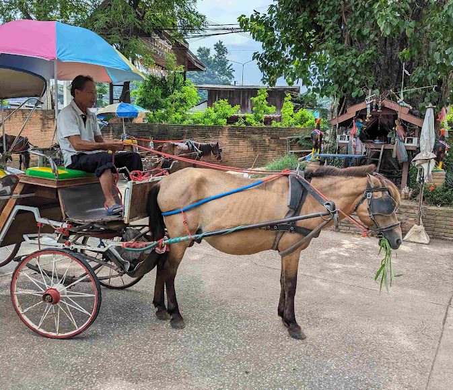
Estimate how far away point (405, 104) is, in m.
8.44
